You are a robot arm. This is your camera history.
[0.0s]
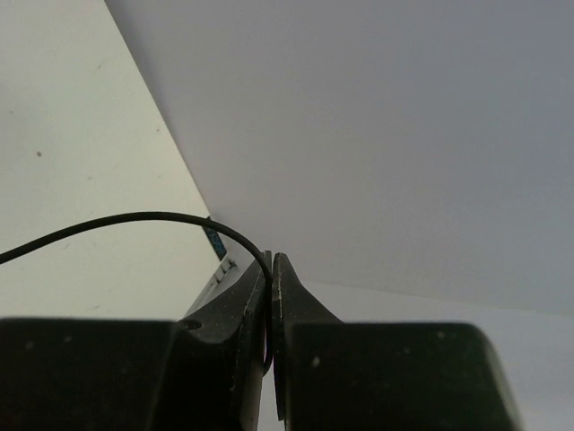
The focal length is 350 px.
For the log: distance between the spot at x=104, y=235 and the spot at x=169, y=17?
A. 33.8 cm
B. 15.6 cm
A. 33.8 cm
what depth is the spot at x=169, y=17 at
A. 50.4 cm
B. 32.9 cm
A. 50.4 cm
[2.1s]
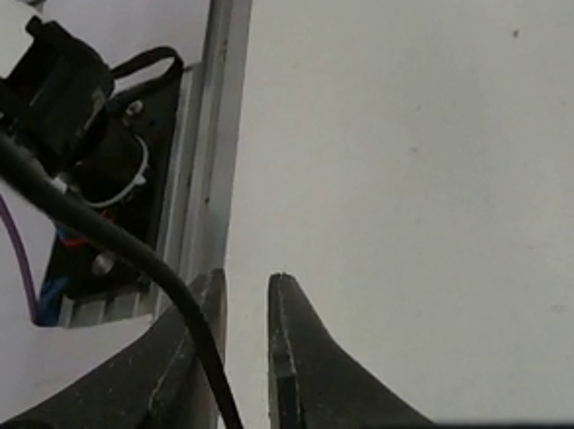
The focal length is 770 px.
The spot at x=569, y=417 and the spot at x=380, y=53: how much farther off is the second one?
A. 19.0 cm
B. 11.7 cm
A. 19.0 cm
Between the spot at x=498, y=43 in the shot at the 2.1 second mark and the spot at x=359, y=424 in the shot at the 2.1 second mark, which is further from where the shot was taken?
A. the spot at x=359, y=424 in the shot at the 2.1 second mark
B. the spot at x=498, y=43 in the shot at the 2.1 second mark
B. the spot at x=498, y=43 in the shot at the 2.1 second mark
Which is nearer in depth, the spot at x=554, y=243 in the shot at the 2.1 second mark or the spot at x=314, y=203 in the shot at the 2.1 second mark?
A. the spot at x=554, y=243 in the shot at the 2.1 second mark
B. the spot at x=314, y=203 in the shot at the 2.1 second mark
A. the spot at x=554, y=243 in the shot at the 2.1 second mark
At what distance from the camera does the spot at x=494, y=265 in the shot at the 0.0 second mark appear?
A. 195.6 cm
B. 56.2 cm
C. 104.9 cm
B. 56.2 cm
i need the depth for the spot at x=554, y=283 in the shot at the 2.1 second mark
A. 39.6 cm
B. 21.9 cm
A. 39.6 cm
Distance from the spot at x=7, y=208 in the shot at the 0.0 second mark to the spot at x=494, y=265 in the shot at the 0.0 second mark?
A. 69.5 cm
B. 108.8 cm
A. 69.5 cm
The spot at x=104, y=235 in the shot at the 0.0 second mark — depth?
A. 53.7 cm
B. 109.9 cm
A. 53.7 cm
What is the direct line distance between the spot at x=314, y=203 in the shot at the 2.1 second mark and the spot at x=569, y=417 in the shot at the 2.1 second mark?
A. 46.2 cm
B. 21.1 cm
B. 21.1 cm
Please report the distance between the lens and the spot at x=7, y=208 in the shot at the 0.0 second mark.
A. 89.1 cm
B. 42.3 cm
B. 42.3 cm
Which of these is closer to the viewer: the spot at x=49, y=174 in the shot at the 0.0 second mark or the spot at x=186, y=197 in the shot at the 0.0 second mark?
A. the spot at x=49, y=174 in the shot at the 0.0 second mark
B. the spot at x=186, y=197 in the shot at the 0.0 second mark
A. the spot at x=49, y=174 in the shot at the 0.0 second mark
